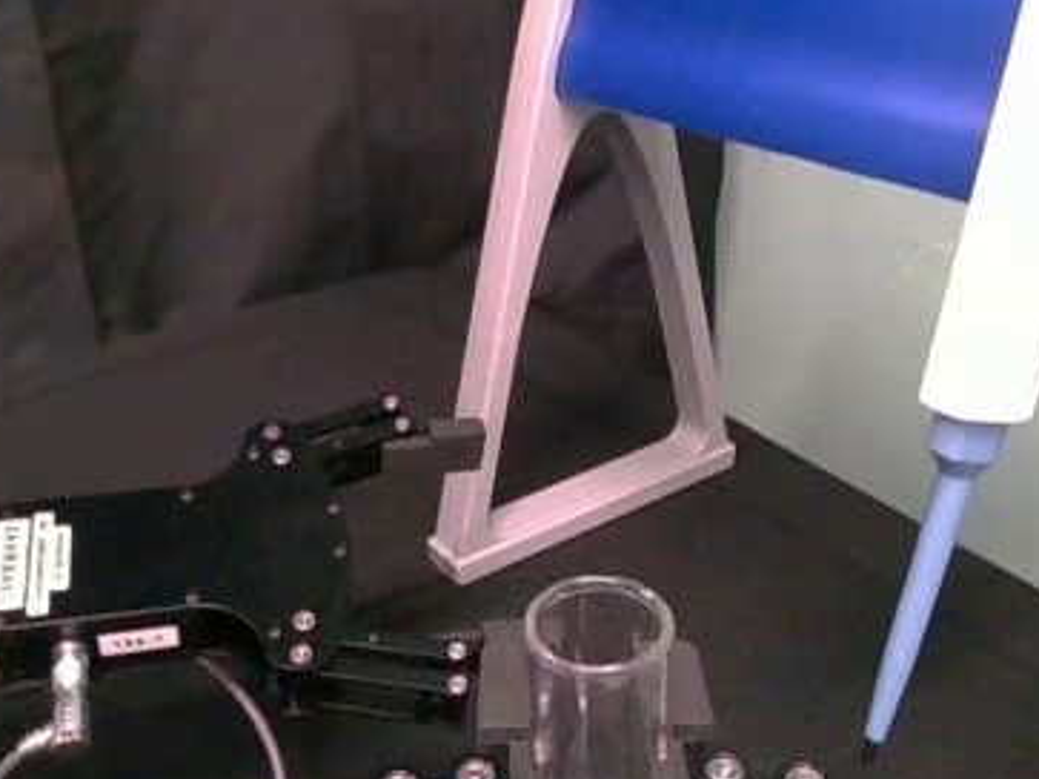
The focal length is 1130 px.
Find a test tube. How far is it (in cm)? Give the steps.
Pixel: (599, 634)
Opposite edges: (533, 741), (665, 741)
Size in pixels = 665 - 533 = 132 px
True size ≈ 1.6 cm
Distance = focal length * true size / size in pixels = 1130 * 1.6 / 132 = 13.7 cm
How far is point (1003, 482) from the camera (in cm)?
84.9
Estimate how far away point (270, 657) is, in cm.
30.0
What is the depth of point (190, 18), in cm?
70.1
